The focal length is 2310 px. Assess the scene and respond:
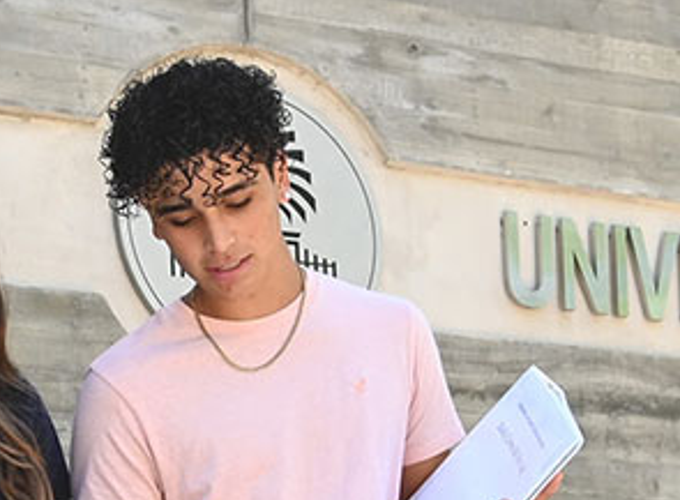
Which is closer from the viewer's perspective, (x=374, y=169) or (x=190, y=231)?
(x=190, y=231)

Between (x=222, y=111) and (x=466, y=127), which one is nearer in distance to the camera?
(x=222, y=111)

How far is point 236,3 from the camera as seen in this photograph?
715cm

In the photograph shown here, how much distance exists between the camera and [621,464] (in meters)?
7.63

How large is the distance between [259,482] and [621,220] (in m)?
5.04

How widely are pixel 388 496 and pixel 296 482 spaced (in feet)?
0.42

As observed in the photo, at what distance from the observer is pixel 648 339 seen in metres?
7.79

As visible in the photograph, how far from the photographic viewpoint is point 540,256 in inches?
299

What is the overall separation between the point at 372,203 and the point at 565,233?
0.77m

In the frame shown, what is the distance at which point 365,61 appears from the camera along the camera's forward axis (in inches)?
290

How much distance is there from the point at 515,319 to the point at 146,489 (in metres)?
4.68

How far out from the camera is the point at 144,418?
2926 millimetres

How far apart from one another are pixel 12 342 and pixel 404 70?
169 centimetres

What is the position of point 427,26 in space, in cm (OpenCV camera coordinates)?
(28, -73, 754)

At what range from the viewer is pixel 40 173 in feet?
21.9

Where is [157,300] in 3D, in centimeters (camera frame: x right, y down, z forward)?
(-54, 15, 678)

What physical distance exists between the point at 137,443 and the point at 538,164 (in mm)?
4846

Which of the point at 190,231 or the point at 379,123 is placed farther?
the point at 379,123

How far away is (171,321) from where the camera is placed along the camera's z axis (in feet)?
9.88

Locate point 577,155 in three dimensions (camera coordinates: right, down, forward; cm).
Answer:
(79, -32, 775)

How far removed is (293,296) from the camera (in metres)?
3.04
